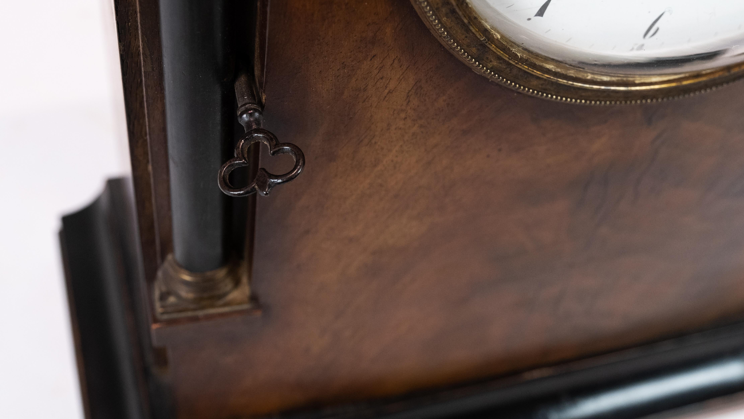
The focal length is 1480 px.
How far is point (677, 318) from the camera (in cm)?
51.2
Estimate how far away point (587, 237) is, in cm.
43.2
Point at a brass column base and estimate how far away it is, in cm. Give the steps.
Pixel: (201, 290)
Opposite edges: (154, 292), (251, 289)
Size in the image = √((251 − 154)² + (292 − 289)²) = 97 px
True size ≈ 2.6 cm
Depth = focal length × true size / size in the image = 1480 × 2.6 / 97 = 39.7 cm
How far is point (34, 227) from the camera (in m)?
0.545
